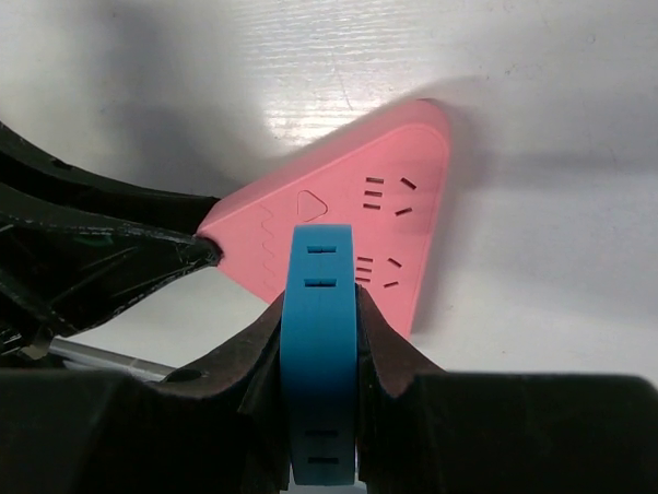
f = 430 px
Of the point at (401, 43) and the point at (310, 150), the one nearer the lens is the point at (401, 43).
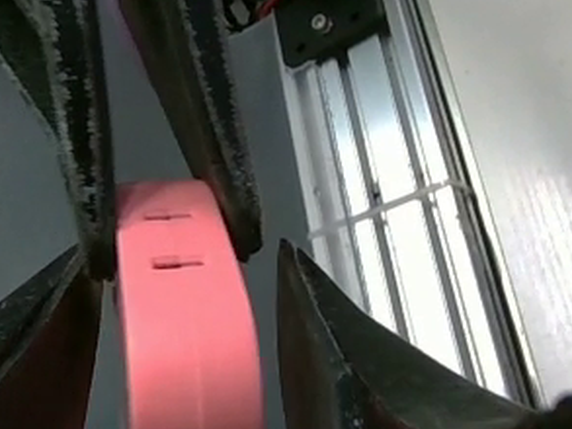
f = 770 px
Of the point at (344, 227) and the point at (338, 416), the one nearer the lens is the point at (338, 416).
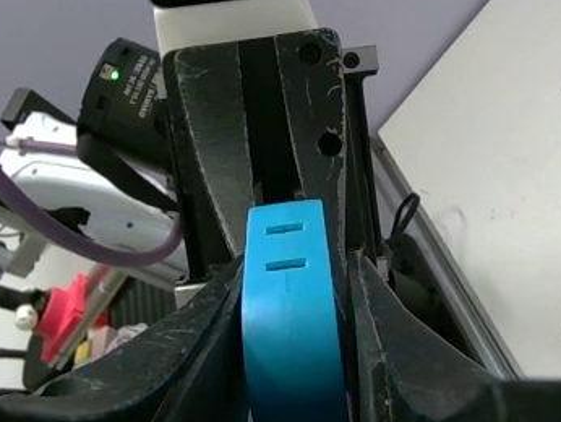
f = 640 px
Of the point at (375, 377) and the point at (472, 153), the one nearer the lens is the point at (375, 377).
